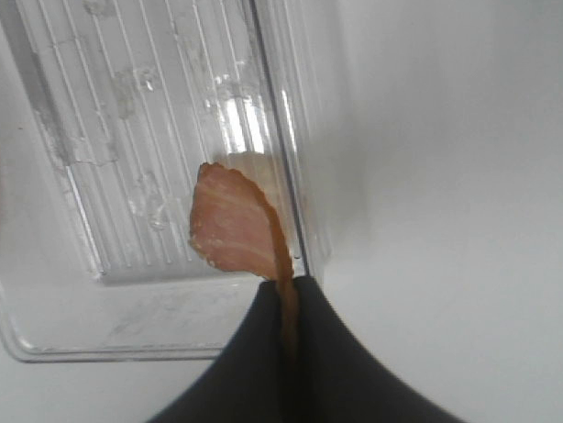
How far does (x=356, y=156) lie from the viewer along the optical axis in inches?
7.15

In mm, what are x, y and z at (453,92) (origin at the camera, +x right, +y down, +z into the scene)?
(62, -43, 165)

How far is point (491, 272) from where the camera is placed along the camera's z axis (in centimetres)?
18.7

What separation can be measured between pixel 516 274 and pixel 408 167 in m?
0.061

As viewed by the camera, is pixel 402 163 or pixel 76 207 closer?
pixel 402 163

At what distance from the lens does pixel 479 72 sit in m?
0.161

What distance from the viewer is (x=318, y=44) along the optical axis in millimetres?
169

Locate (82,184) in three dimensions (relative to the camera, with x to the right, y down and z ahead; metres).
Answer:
(-0.093, -0.013, 0.215)

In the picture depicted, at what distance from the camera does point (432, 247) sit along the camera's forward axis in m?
0.188

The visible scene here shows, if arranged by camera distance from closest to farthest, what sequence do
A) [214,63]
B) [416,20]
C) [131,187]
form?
[416,20] → [214,63] → [131,187]

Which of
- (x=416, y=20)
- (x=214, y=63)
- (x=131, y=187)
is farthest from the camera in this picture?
(x=131, y=187)

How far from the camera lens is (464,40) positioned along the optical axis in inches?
6.25

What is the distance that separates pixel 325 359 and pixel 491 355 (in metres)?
0.148

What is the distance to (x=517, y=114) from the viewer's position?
0.164 meters

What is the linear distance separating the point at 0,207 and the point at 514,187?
234mm

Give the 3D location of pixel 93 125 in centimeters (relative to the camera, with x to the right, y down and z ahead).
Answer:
(-8.3, -3.8, 20.3)

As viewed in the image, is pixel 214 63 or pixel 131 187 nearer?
pixel 214 63

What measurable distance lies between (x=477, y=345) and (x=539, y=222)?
0.059 m

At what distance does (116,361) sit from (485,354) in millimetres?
151

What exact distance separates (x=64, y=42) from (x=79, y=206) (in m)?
0.075

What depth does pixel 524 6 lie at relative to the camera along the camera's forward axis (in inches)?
5.95

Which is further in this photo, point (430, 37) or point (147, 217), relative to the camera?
point (147, 217)

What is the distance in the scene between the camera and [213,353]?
17.2 centimetres
